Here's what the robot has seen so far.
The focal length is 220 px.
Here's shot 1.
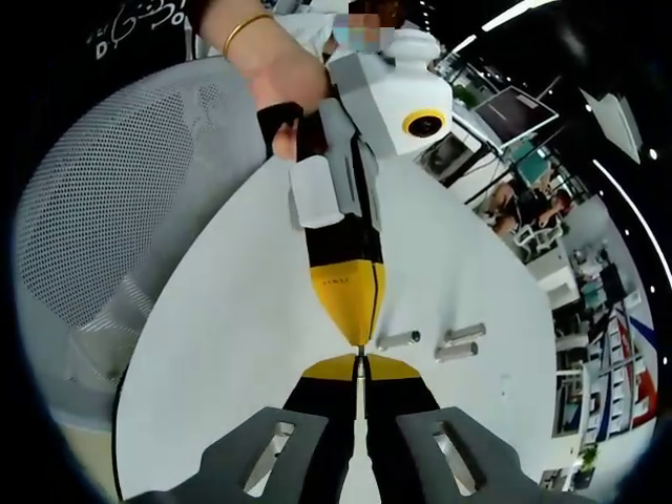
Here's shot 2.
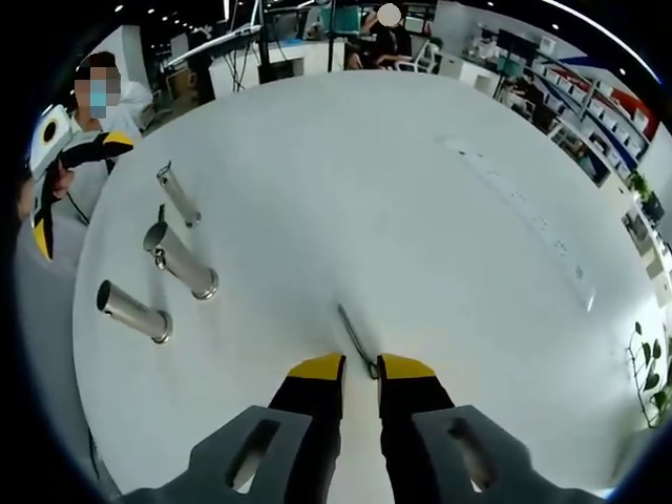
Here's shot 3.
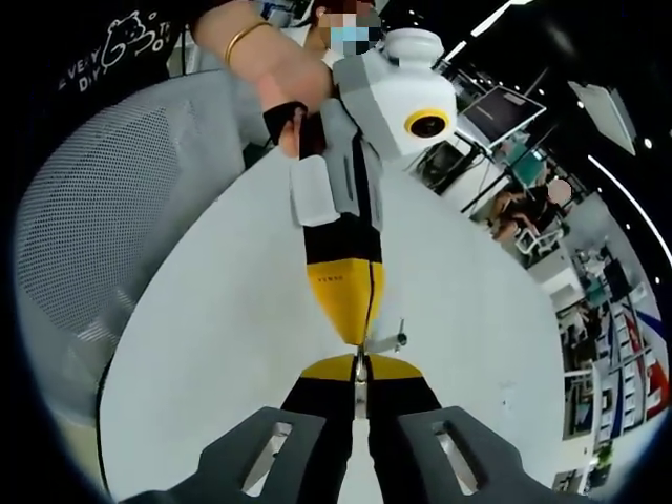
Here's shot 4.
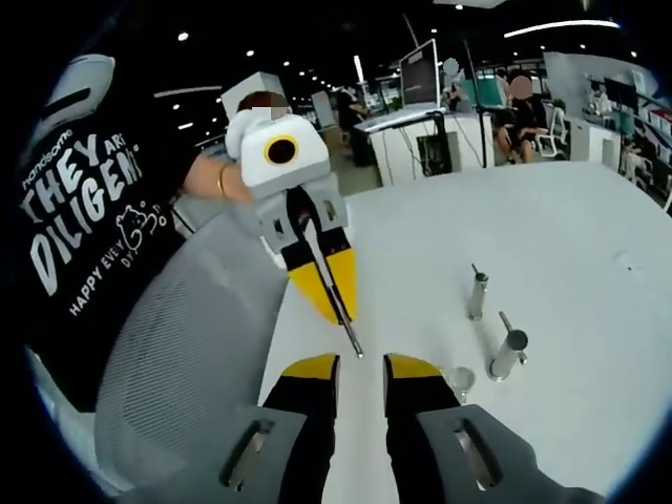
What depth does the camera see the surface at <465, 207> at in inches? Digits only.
15.7
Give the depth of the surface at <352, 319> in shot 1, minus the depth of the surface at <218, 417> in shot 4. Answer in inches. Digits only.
-3.6
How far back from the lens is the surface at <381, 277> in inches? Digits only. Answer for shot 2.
6.0
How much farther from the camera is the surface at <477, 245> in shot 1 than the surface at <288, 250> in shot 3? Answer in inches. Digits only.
8.8
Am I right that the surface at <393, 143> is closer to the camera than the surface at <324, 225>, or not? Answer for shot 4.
No.
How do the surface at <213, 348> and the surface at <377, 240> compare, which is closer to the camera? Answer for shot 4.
surface at <213, 348>
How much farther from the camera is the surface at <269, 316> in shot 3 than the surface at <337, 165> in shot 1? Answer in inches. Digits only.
4.7
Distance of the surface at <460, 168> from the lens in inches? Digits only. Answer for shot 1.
29.9
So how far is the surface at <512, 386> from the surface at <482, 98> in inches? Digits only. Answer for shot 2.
32.2
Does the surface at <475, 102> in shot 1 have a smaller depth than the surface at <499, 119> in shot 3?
No.
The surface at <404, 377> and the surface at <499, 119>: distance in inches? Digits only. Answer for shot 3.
29.5
